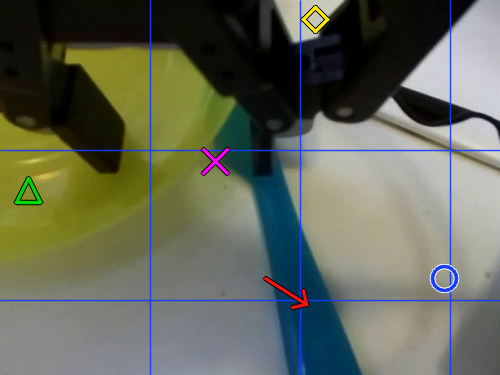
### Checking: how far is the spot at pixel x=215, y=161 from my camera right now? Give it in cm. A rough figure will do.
18

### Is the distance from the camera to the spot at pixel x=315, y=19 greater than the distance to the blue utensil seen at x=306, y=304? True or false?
True

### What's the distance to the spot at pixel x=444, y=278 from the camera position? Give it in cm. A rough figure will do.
15

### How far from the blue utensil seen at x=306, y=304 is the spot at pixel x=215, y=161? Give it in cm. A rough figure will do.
7

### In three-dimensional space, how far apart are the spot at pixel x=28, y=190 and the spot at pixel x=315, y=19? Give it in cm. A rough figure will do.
14

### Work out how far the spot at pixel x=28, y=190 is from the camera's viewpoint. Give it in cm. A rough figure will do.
17

